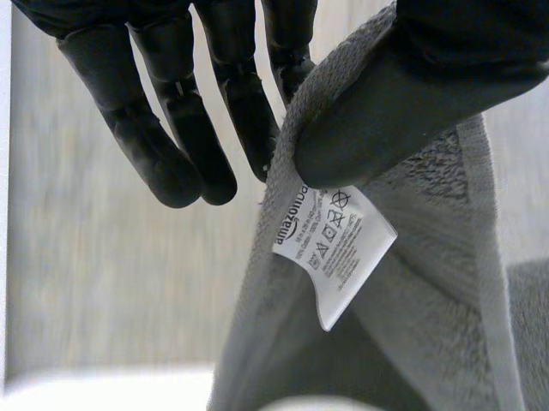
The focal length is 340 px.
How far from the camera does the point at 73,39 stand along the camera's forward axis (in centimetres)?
10.1

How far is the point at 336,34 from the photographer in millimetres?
601

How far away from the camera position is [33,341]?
1.791 feet

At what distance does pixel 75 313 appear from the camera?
556 mm

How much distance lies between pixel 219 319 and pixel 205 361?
0.257 feet

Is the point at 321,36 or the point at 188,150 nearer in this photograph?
the point at 188,150

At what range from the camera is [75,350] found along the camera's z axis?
0.56 metres

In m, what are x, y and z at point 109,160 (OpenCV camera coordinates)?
(-0.277, -0.080, 0.559)

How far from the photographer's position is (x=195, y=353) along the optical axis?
59.1 centimetres

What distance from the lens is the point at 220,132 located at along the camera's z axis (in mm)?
587

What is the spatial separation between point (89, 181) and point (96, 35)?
519 millimetres

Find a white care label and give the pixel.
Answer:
(334, 248)

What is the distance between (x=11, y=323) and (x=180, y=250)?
289 millimetres

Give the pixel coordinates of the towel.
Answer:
[413, 283]

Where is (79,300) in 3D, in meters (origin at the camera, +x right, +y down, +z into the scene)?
(-0.327, 0.153, 0.557)

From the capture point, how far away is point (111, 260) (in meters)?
0.56

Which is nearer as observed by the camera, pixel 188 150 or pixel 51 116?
pixel 188 150

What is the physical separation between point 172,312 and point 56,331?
18.8 cm
